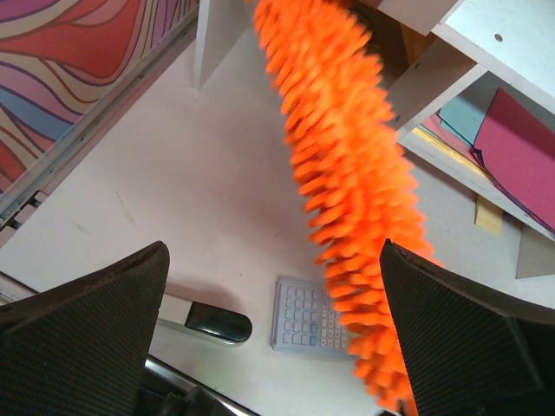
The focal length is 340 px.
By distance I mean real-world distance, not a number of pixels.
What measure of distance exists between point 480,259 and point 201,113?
0.467 meters

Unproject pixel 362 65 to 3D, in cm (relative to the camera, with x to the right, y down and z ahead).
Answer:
(6.6, -11.1, 26.6)

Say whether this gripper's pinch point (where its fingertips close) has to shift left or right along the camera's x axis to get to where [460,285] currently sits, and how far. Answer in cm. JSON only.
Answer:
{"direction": "right", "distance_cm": 5.2}

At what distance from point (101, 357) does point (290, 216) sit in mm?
362

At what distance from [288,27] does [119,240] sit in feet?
0.921

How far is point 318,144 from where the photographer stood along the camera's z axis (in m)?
0.248

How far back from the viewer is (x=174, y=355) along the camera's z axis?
358 millimetres

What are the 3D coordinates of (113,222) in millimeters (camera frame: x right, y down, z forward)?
(-186, 16, 382)

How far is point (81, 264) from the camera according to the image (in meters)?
0.360

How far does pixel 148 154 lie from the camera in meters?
0.419

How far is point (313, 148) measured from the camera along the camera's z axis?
0.250m

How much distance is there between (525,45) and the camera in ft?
0.935

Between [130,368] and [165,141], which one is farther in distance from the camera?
[165,141]

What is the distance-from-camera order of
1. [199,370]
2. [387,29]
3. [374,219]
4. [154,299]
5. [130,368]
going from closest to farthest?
[130,368], [154,299], [374,219], [199,370], [387,29]

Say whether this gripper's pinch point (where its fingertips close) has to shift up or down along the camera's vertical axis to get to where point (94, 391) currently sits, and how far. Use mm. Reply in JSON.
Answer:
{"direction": "down", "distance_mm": 31}

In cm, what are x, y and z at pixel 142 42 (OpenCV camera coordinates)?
(-19.5, -23.9, 48.6)

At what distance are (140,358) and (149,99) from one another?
1.301 feet

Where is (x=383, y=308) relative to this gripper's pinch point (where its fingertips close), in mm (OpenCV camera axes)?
(69, 46, 66)

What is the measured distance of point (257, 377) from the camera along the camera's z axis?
37.5 centimetres

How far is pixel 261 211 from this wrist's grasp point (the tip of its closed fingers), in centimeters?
29.0

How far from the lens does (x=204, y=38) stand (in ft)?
1.224

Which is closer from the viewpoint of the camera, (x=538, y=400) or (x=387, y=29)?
(x=538, y=400)

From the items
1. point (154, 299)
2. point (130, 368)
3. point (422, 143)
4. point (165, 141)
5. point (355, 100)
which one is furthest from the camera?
point (165, 141)

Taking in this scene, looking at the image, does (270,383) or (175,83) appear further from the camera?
(175,83)

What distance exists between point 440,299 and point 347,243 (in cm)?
13.4

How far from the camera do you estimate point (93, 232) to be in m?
0.373

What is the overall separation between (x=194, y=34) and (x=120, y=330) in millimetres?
567
